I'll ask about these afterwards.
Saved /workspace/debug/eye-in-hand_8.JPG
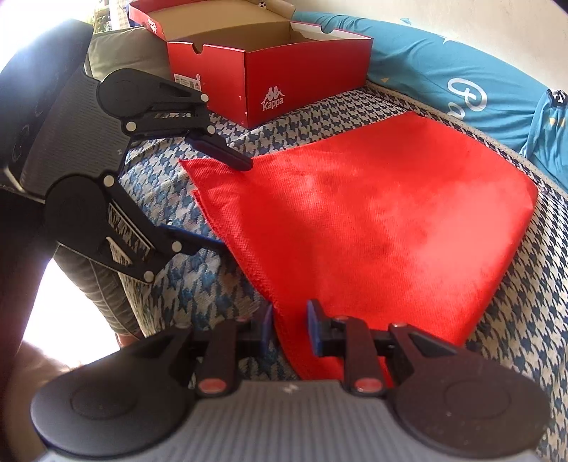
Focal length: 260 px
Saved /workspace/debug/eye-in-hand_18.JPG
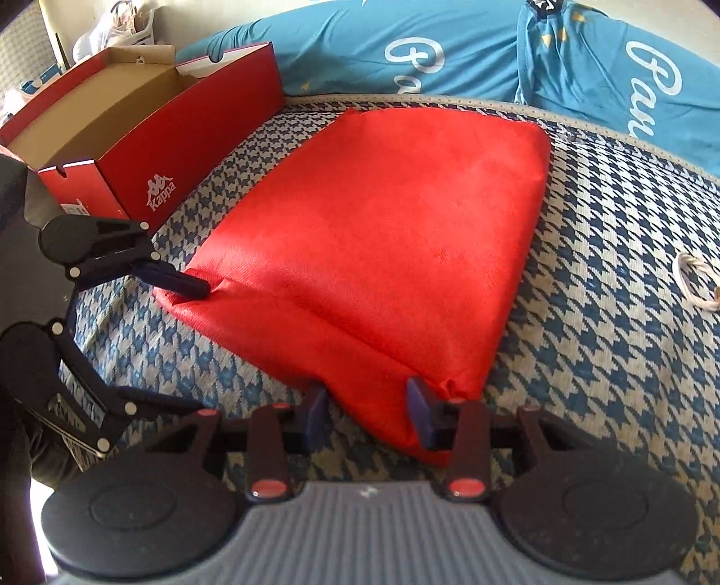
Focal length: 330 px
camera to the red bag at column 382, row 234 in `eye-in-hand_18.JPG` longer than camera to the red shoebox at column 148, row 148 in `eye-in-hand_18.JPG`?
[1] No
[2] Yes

[1] No

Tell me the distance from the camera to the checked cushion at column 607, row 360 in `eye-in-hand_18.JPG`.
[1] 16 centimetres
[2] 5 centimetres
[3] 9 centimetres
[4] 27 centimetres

[1] 16 centimetres

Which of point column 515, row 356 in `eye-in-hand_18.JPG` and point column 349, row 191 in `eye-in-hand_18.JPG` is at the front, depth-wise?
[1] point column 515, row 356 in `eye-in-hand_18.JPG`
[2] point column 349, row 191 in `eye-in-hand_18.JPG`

[1] point column 515, row 356 in `eye-in-hand_18.JPG`

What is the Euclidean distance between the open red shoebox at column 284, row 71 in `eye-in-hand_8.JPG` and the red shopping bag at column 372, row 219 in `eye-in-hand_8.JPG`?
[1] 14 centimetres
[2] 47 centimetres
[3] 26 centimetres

[3] 26 centimetres

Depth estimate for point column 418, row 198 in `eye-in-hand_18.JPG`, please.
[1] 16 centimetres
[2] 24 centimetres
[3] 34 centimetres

[2] 24 centimetres

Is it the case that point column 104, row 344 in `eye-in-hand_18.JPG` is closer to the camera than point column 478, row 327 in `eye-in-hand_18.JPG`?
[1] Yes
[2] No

[2] No

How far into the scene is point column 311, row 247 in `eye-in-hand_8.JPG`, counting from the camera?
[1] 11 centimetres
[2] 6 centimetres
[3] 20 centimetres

[3] 20 centimetres

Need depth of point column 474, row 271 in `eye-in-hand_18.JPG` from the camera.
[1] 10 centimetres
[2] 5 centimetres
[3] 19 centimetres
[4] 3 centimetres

[3] 19 centimetres

